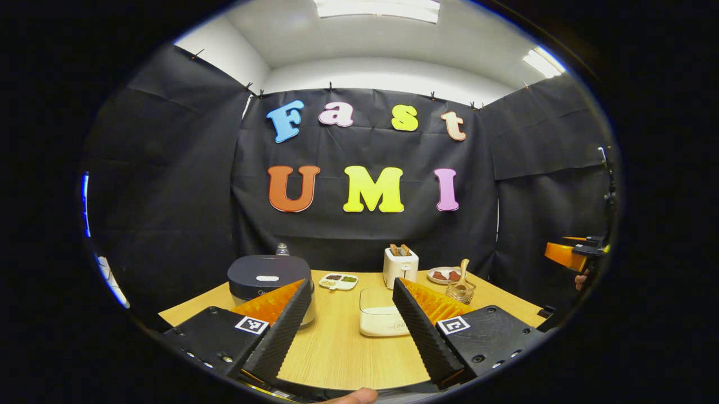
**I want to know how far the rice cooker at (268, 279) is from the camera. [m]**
0.332

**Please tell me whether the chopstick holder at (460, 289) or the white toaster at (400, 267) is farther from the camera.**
white toaster

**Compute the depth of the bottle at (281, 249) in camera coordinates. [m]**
0.702

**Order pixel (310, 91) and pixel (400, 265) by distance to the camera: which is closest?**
pixel (400, 265)

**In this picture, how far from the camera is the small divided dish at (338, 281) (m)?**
0.704

